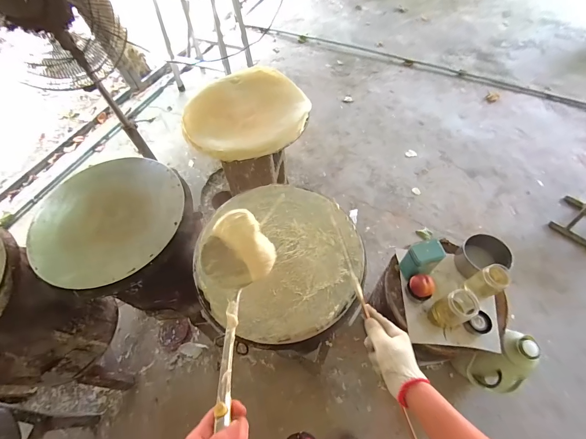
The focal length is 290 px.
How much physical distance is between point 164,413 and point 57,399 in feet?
1.62

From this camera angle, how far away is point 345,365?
1.26 m

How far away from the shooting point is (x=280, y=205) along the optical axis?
74.7 centimetres

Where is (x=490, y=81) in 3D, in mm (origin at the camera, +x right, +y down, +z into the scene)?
(1549, -1086, 2249)

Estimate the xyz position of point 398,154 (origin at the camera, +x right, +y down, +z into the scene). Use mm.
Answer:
(682, -425, 1862)

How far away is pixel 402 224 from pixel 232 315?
142.4cm

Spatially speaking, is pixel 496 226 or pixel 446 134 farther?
pixel 446 134

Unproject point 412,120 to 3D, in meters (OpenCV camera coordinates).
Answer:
(0.851, -0.707, 2.038)

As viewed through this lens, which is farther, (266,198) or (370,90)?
(370,90)

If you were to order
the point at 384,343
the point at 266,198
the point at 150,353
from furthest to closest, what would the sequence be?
the point at 150,353 → the point at 266,198 → the point at 384,343

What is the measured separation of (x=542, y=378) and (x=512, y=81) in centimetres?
204.2

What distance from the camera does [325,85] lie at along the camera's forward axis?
2.30 m

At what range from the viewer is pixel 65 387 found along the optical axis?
1289mm

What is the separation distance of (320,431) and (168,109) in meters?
2.37

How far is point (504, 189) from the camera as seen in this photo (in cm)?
172.4

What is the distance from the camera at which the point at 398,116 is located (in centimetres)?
209.9

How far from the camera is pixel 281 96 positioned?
3.112ft

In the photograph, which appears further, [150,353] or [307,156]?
[307,156]

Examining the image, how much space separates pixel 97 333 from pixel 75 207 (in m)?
0.51

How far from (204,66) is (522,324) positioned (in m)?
2.81

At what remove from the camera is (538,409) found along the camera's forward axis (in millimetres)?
1275

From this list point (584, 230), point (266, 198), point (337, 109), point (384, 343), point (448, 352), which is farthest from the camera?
point (337, 109)

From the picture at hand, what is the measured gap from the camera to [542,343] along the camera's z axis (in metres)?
1.31
